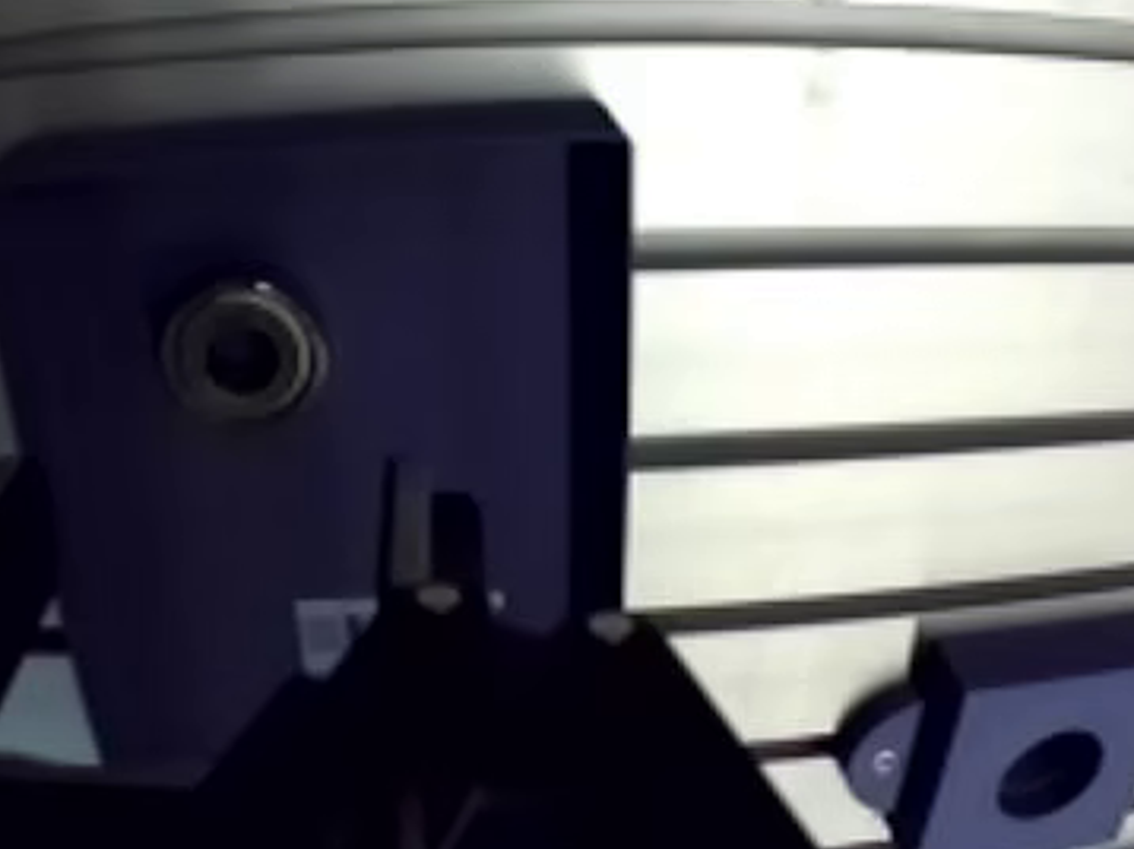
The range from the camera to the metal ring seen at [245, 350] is 25.5 centimetres.
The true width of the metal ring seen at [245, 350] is 3.5 centimetres.
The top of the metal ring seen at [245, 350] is 1.9 centimetres above the table.
